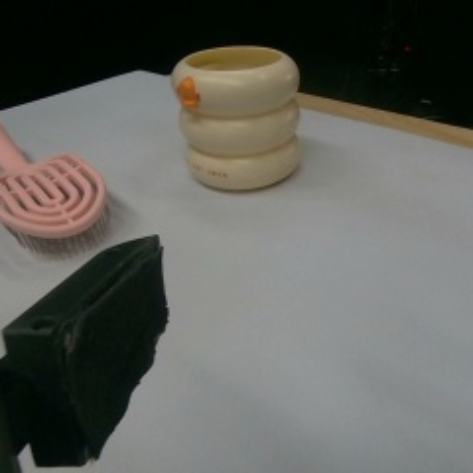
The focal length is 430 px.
The hairbrush at [38, 186] is fixed in place; which horizontal direction should the cup at [239, 117] be shifted to reach it? Format: JSON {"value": "left"}
I need to know whether the cup at [239, 117] is too wide for fingers that open to 0.2 metres. Is it? Format: JSON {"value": false}
